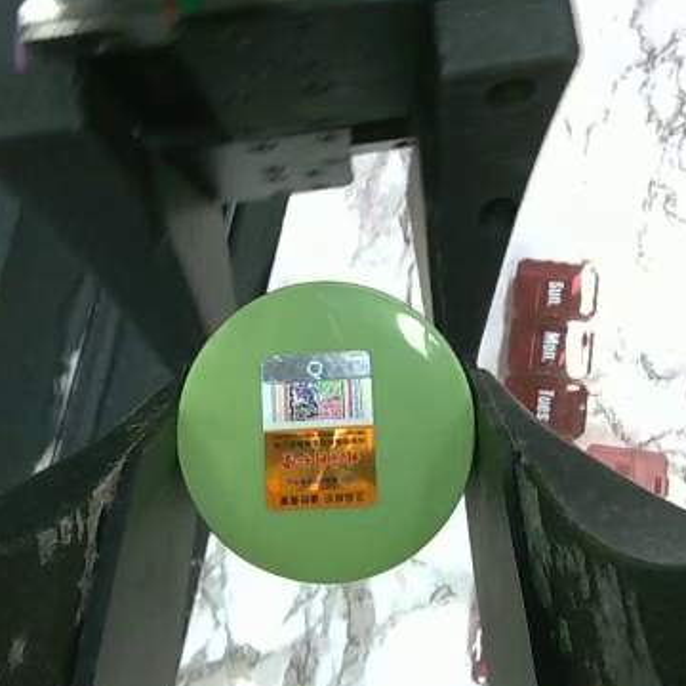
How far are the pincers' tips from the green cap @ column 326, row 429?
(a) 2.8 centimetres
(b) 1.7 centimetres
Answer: a
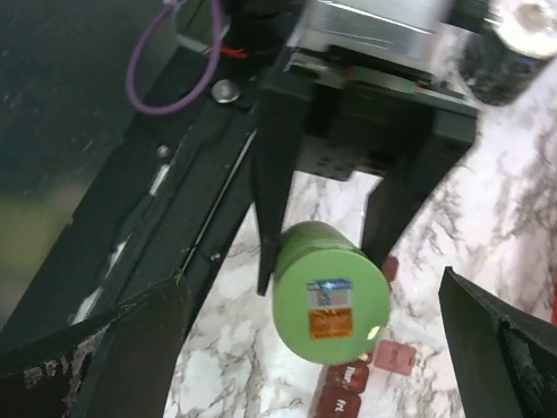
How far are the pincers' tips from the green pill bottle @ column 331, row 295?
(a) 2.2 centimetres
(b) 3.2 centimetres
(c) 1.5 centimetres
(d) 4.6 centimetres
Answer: b
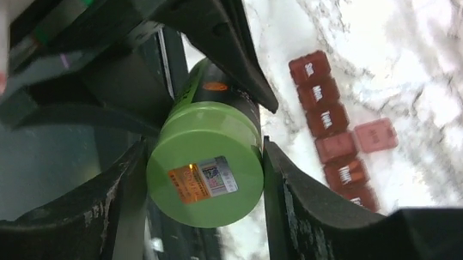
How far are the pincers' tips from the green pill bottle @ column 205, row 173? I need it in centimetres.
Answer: 1.5 centimetres
